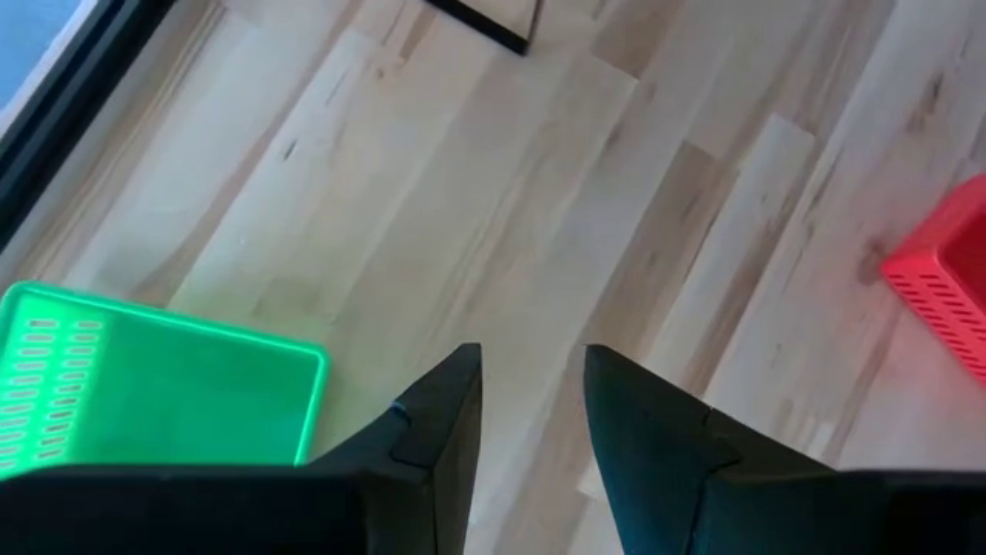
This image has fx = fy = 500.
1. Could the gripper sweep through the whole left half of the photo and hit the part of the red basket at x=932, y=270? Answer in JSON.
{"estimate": "no"}
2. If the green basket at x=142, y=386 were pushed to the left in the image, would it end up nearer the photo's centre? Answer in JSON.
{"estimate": "no"}
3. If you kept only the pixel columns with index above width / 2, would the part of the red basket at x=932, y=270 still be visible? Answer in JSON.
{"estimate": "yes"}
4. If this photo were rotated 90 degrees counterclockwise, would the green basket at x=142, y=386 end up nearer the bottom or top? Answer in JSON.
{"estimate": "bottom"}
